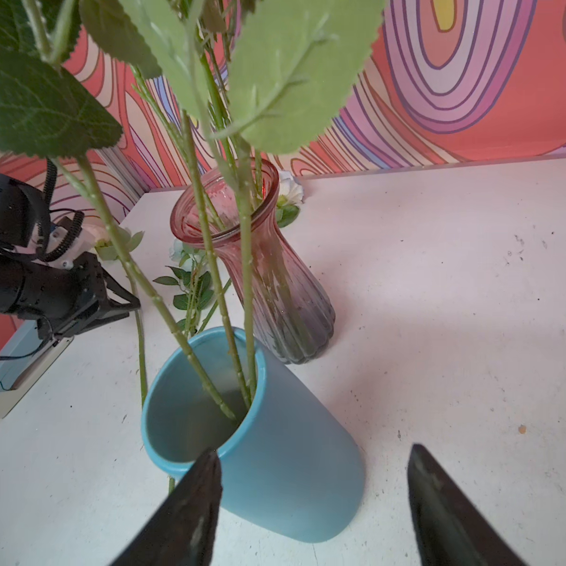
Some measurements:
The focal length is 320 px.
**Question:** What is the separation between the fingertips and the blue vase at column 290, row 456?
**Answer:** roughly 91 millimetres

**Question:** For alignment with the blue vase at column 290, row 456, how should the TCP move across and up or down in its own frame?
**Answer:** 12 millimetres left and 72 millimetres down

